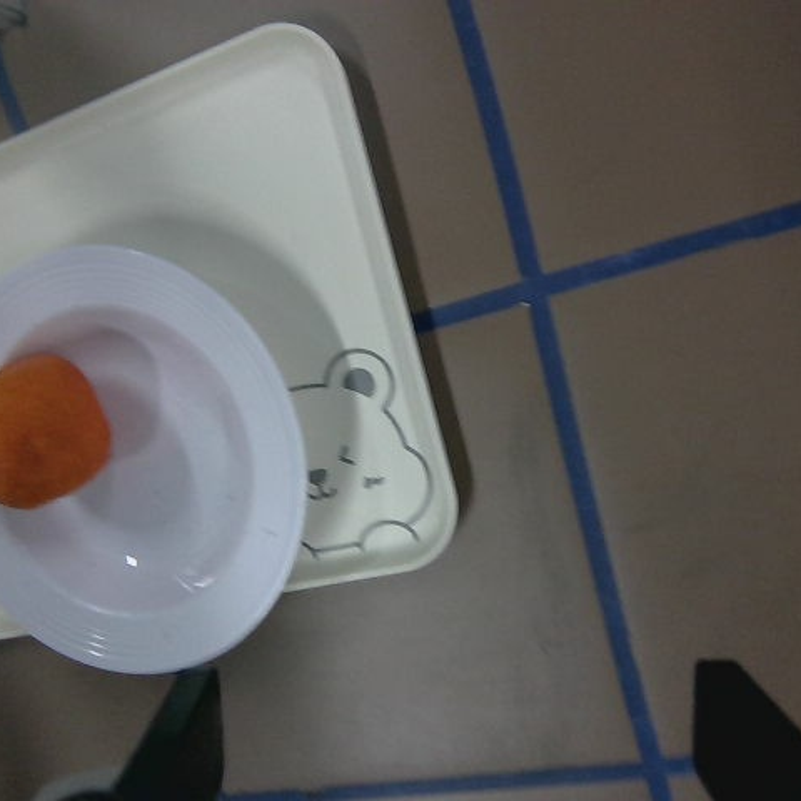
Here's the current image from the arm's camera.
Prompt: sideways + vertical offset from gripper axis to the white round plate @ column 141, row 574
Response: left by 15.5cm, down by 6.5cm

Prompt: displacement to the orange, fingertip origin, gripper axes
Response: left by 18.7cm, up by 2.3cm, forward by 21.1cm

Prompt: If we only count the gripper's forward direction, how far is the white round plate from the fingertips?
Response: around 27.0cm

